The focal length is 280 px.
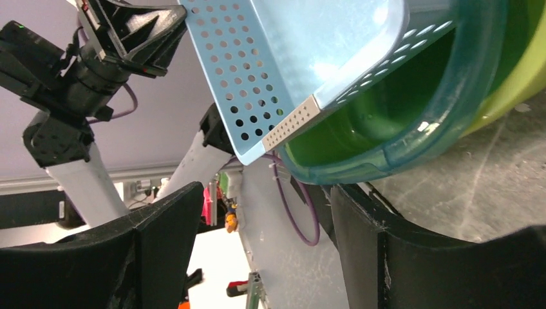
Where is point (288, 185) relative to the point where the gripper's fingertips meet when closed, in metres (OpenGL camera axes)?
(0.025, -0.043, -0.386)

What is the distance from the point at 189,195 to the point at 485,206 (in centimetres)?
20.9

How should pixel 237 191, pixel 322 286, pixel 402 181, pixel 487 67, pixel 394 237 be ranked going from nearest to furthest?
pixel 394 237 → pixel 487 67 → pixel 402 181 → pixel 322 286 → pixel 237 191

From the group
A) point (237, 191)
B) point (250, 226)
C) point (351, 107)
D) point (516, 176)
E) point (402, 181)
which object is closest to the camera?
point (516, 176)

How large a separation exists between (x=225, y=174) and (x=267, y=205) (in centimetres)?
25.3

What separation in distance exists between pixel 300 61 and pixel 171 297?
232mm

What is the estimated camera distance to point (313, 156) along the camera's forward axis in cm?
28.7

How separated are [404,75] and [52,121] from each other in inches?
16.05

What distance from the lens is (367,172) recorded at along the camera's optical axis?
0.623 feet

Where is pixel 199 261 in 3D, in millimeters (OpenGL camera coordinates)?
(-816, -1125, -2905)

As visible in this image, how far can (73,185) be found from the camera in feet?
1.33

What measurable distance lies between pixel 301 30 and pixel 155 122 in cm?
55.9

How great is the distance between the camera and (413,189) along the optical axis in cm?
26.4

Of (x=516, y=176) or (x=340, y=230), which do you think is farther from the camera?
(x=516, y=176)

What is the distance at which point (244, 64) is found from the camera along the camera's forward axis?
29.4 centimetres

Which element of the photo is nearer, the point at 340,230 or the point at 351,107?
the point at 340,230

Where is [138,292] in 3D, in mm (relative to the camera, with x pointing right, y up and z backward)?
(-41, -40, -80)

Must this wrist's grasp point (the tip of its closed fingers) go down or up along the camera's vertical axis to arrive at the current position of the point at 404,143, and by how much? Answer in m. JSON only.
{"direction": "up", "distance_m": 0.024}

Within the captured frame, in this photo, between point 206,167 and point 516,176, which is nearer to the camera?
point 516,176

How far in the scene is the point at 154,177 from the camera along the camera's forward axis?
76.2 cm

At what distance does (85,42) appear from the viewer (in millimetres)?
329

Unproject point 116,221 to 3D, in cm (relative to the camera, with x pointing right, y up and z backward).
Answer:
(-5.2, -2.2, -8.9)

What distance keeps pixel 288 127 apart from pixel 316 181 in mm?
81

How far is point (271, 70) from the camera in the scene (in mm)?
301

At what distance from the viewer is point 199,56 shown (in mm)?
283

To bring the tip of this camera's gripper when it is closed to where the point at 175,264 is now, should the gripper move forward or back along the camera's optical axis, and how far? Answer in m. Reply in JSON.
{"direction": "back", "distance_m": 0.041}

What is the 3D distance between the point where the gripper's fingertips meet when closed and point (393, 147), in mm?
78
